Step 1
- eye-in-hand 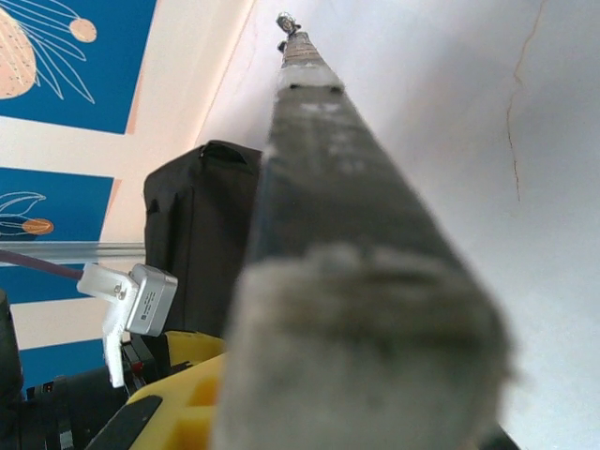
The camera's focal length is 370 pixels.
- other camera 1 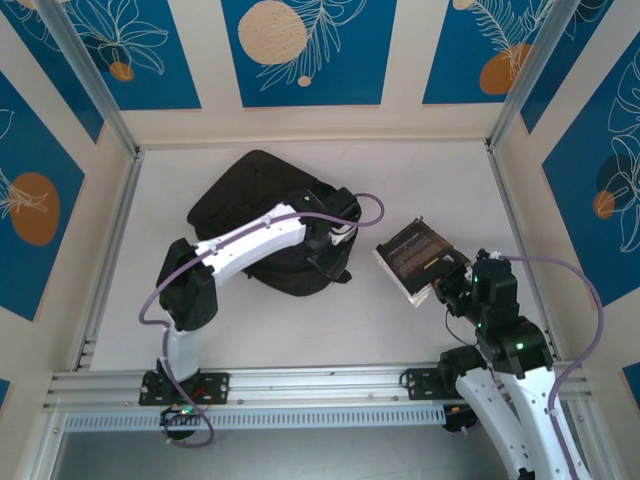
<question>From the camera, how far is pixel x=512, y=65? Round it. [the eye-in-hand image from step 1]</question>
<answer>Its depth is about 25 cm.</answer>
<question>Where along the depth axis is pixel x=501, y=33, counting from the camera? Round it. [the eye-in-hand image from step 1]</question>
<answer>Somewhere near 26 cm.</answer>
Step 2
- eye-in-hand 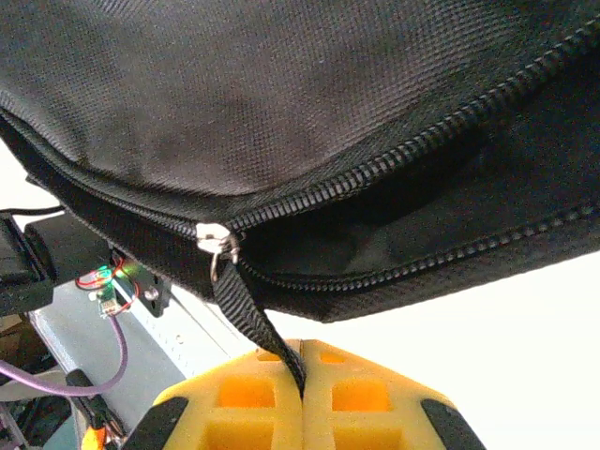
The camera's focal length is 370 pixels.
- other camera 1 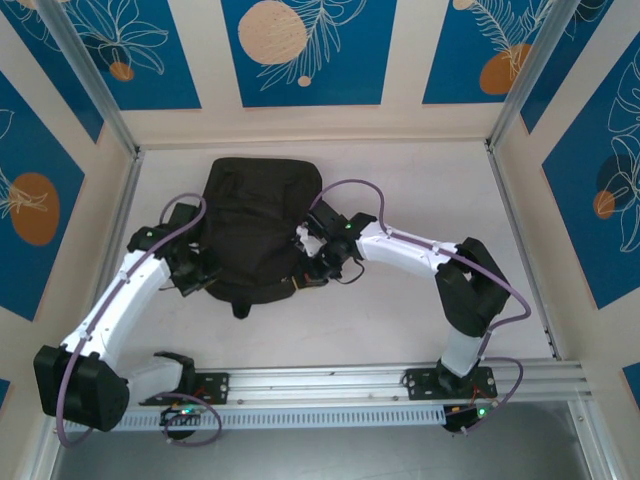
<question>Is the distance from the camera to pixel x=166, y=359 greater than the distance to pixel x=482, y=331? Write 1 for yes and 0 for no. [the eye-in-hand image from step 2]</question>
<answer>1</answer>
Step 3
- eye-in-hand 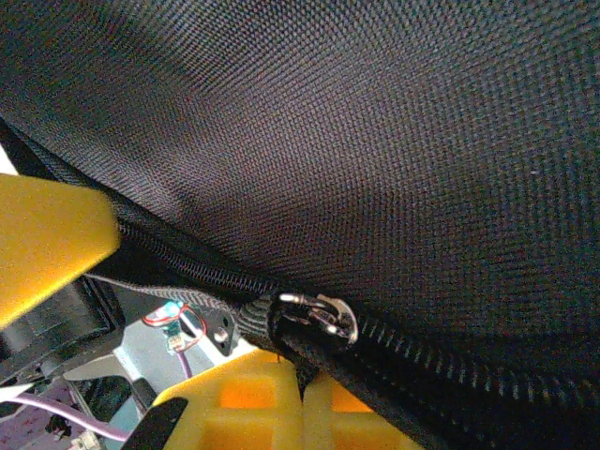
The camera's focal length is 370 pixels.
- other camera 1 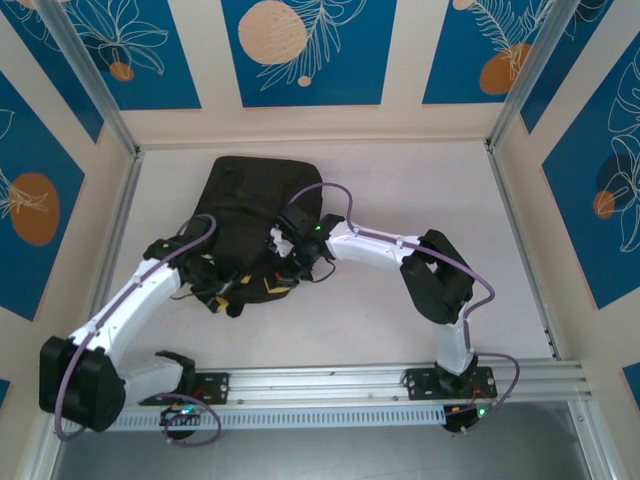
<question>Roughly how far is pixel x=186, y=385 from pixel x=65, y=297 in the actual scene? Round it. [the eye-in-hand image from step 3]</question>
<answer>The distance is about 25 cm.</answer>
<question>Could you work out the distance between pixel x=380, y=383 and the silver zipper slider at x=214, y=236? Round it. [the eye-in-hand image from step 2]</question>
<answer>~6 cm</answer>
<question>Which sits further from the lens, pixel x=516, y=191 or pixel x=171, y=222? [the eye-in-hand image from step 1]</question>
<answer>I think pixel x=171, y=222.</answer>
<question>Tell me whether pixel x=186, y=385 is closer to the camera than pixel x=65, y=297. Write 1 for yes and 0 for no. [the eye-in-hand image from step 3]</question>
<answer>1</answer>
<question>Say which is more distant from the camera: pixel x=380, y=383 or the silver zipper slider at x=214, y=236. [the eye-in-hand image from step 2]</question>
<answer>That's the silver zipper slider at x=214, y=236.</answer>
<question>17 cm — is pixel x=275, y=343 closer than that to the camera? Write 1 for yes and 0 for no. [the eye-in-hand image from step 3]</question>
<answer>1</answer>
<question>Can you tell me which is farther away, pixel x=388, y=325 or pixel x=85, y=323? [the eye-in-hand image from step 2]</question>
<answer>Pixel x=85, y=323 is more distant.</answer>
